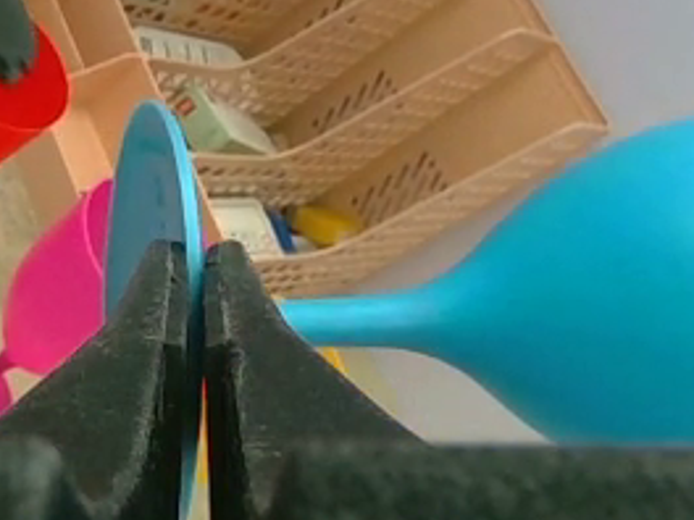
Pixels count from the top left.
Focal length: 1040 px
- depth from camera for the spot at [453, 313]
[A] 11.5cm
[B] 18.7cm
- B
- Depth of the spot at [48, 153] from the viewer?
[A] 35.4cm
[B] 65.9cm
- B
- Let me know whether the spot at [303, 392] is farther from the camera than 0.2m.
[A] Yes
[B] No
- B
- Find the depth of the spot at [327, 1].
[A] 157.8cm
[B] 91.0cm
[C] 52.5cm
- B
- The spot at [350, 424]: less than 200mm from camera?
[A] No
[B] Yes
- B
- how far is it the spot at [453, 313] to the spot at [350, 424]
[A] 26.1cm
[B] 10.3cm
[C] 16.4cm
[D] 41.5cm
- B
